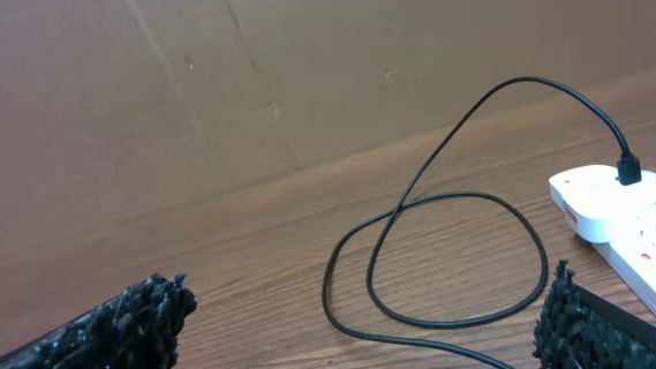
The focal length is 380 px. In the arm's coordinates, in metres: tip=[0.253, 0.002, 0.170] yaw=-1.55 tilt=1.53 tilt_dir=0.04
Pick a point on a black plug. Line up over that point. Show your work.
Black plug: at (628, 165)
Spot straight below the gripper: below the image
Offset right in the image ≈ 0.160 m
Offset up in the image ≈ 0.166 m
Image right, in the arm's axes = (cos(yaw), sin(yaw)) = (cos(-1.55), sin(-1.55)) = (0.021, -1.000)
Image up, in the arm's axes = (-sin(yaw), cos(yaw)) = (1.000, 0.021)
Move = offset right × image right + offset up × image up = 0.160 × (0.021, -1.000) + 0.166 × (1.000, 0.021) = (0.169, -0.157) m
Target = tip + move = (0.253, 0.002) + (0.169, -0.157) = (0.422, -0.155) m
Length of the move = √(0.169² + (-0.157)²) = 0.231 m
Lined up before the move (within 0.02 m)? 0.231 ≥ 0.02, so no
